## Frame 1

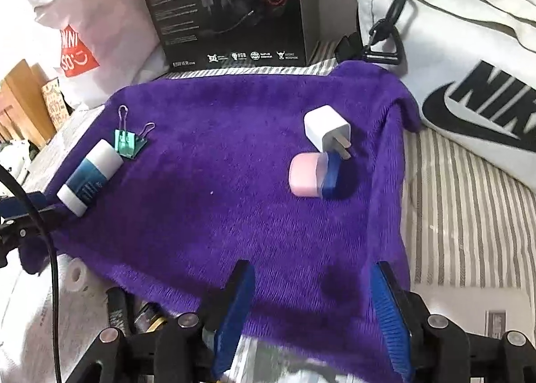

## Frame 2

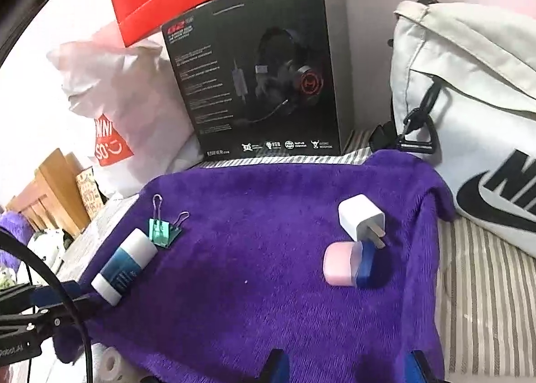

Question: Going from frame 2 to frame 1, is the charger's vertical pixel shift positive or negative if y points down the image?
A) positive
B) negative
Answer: B) negative

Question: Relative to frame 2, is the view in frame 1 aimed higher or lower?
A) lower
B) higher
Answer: A) lower

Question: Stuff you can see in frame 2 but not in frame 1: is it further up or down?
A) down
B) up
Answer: B) up

